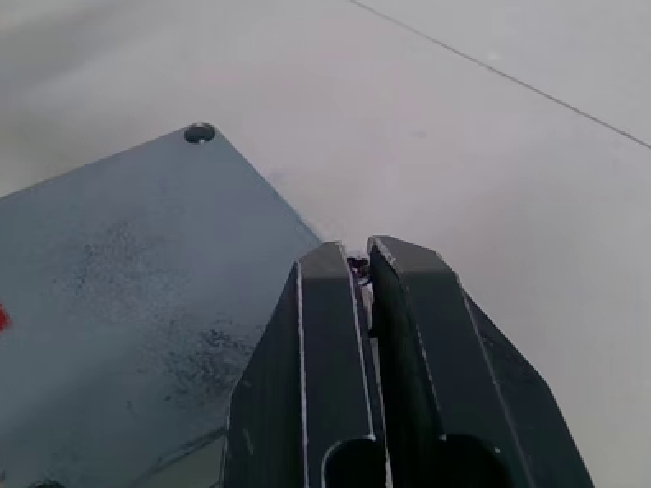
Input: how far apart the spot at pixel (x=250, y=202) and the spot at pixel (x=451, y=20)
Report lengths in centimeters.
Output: ~20.7 centimeters.
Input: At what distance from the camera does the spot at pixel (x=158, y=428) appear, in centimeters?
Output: ~9.4 centimeters.
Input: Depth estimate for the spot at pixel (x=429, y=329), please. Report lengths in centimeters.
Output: ~7.6 centimeters.
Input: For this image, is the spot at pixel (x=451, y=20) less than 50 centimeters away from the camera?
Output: Yes.
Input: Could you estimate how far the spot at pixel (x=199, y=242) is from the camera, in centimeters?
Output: ~12.1 centimeters.
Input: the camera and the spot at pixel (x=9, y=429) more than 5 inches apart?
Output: No.
